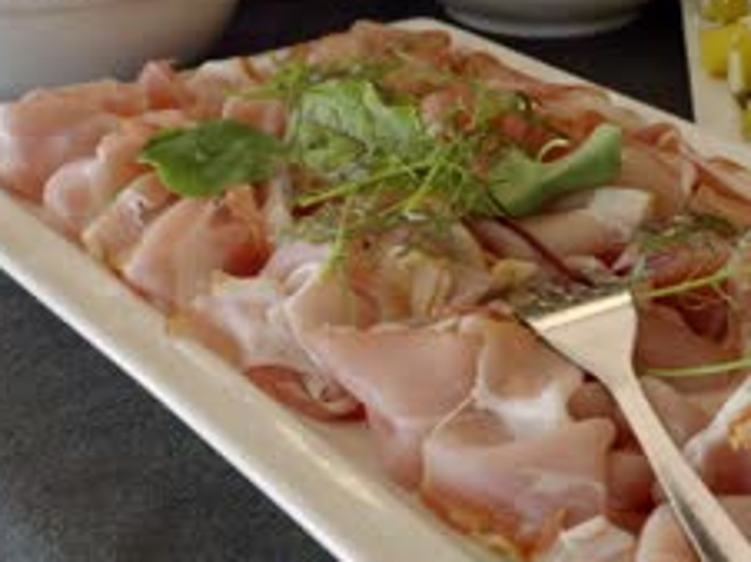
The true length of the green microgreen garnish at pixel [380, 161], not its pixel size, is 13.3 cm.
